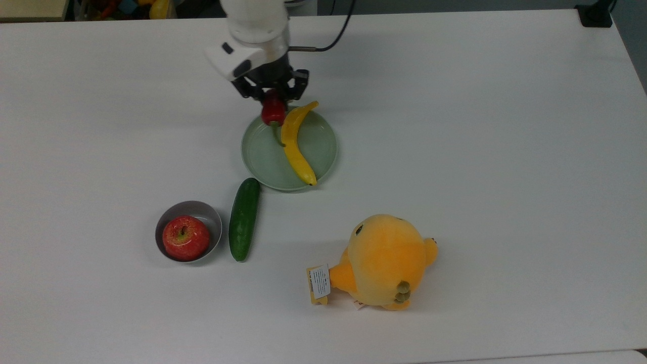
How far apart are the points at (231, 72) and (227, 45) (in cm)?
4.0
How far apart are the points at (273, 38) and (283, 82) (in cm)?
13.7
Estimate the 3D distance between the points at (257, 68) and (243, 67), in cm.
4.5
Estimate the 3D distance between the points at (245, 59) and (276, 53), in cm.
5.1
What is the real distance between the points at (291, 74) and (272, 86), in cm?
3.9
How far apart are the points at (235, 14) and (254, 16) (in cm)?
2.6
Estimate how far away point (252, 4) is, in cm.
57.3
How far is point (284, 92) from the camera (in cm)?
79.7
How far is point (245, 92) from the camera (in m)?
0.81
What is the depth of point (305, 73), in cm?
77.3
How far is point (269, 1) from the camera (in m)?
0.58
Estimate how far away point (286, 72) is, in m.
0.75
